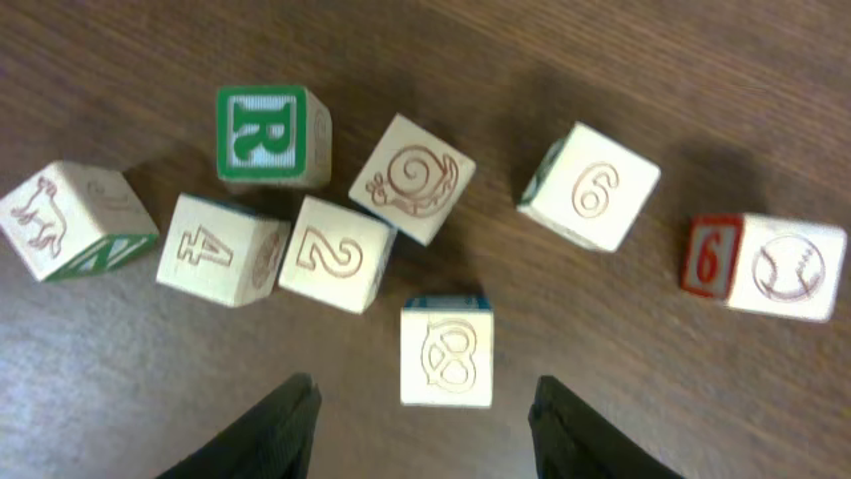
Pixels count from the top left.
If a sideways scanning beam hits the plain pale cube located at [226, 244] after the block located at [418, 172], is it travelling toward the right or left? Left.
Which direction would be a mistaken instruction for sliding from the plain pale cube located at [226, 244] over to the block located at [418, 172] in this image, right or left? Left.
If the image were displayed upside down on a monitor, which of the block located at [418, 172] or the plain pale cube located at [226, 244] would a viewer see further up the screen? The plain pale cube.
